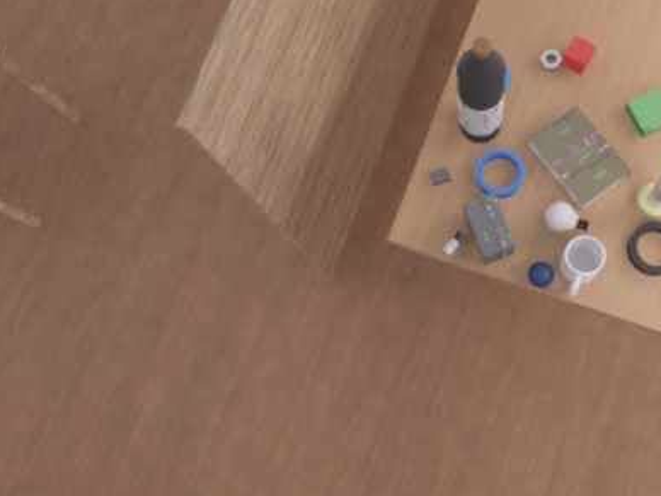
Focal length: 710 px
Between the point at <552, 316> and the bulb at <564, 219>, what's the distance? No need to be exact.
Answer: ~0.8 m
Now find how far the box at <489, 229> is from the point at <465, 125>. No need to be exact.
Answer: ~0.2 m
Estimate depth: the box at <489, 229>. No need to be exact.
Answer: ~1.3 m
